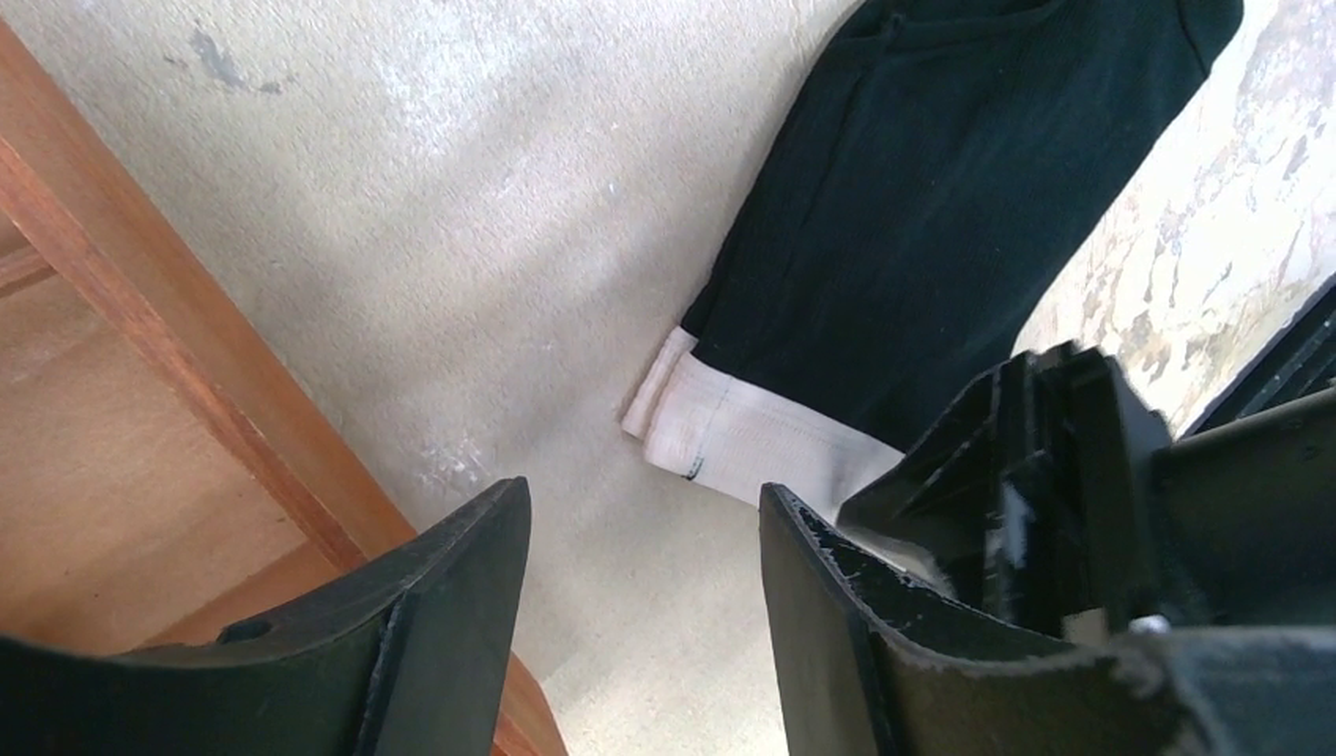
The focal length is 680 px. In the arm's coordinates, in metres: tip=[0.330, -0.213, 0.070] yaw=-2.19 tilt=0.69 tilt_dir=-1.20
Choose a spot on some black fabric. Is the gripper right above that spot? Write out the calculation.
Black fabric: pixel (985, 109)
Where the gripper would land: (567, 412)
Gap right in the image ≈ 0.147 m
Gap up in the image ≈ 0.091 m
Image right, in the arm's axes = (cos(yaw), sin(yaw)) = (cos(-2.19), sin(-2.19)) = (-0.580, -0.814)
Image up, in the arm's axes = (-sin(yaw), cos(yaw)) = (0.814, -0.580)
Move = gap right × image right + gap up × image up = 0.147 × (-0.580, -0.814) + 0.091 × (0.814, -0.580) = (-0.011, -0.172) m
Target = tip + move = (0.330, -0.213) + (-0.011, -0.172) = (0.319, -0.385) m
Distance to move = √((-0.011)² + (-0.172)²) = 0.172 m
Lined up (within 0.02 m)? 0.172 ≥ 0.02, so no
